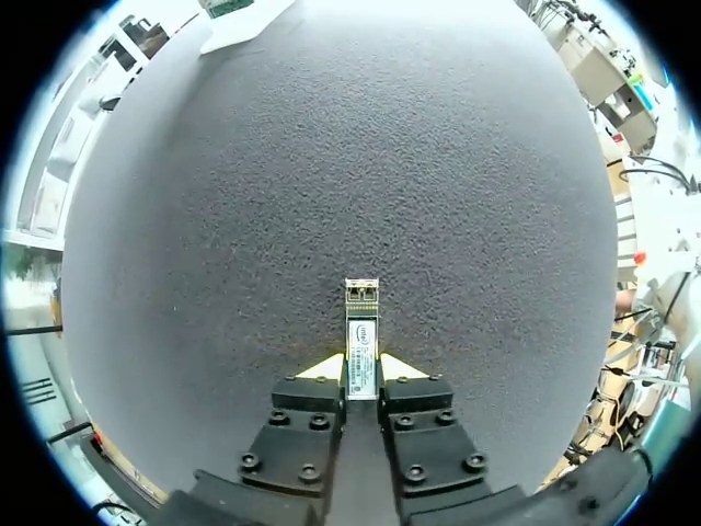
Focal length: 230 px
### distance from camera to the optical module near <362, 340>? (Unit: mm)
Its depth is about 99 millimetres.

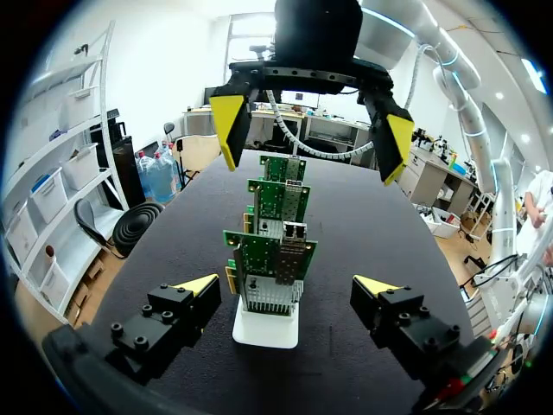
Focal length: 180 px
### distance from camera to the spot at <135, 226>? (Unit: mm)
Its depth is about 584 millimetres.

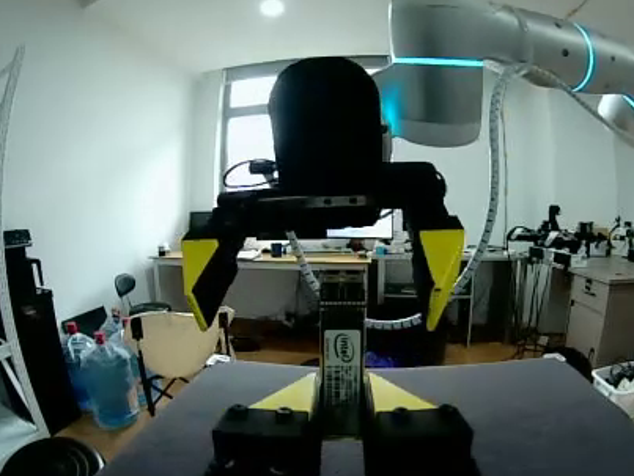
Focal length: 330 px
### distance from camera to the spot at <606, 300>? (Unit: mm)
Its depth is about 1208 millimetres.

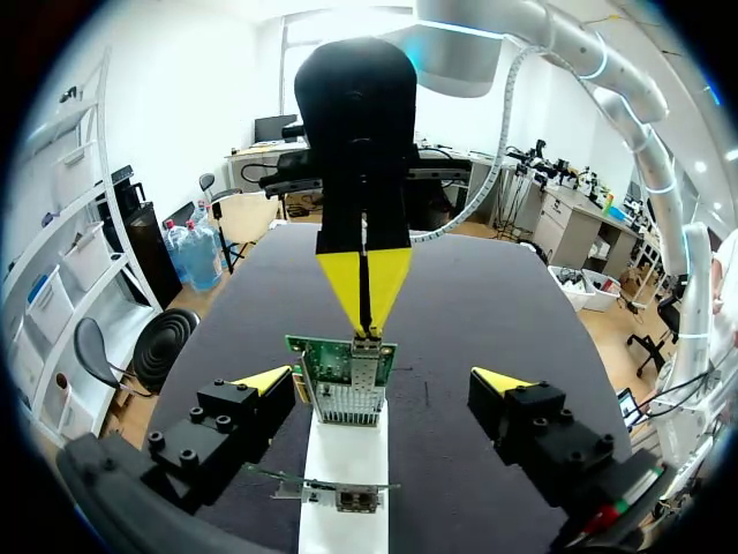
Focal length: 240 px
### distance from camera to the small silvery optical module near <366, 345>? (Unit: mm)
Its depth is about 132 millimetres.

